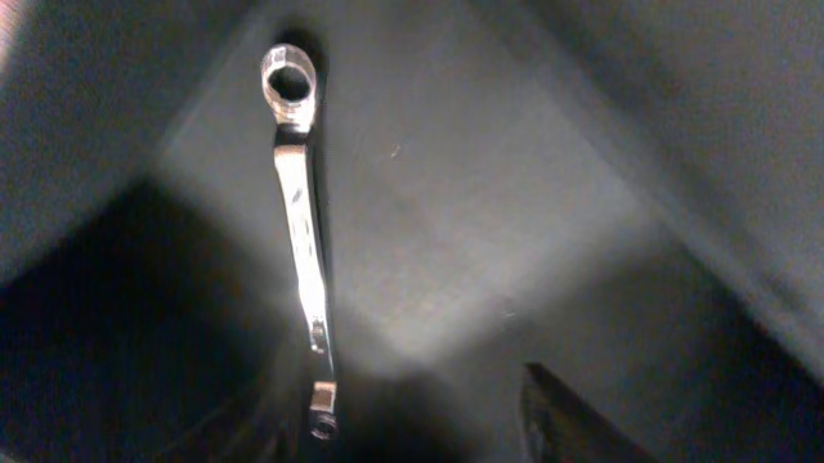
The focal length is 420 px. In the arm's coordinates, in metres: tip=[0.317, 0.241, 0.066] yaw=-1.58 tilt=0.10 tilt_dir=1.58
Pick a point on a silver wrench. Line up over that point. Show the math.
Silver wrench: at (287, 68)
Spot straight below the gripper: (428, 243)
Gap right in the image ≈ -0.048 m
Gap up in the image ≈ 0.063 m
Image right, in the arm's axes = (cos(yaw), sin(yaw)) = (cos(-1.58), sin(-1.58)) = (-0.009, -1.000)
Image up, in the arm's axes = (-sin(yaw), cos(yaw)) = (1.000, -0.009)
Move = gap right × image right + gap up × image up = -0.048 × (-0.009, -1.000) + 0.063 × (1.000, -0.009) = (0.063, 0.047) m
New position = tip + move = (0.317, 0.241) + (0.063, 0.047) = (0.380, 0.288) m
Distance to move = √(0.063² + 0.047²) = 0.079 m
Lined up to begin with (within 0.02 m)? 0.079 ≥ 0.02, so no
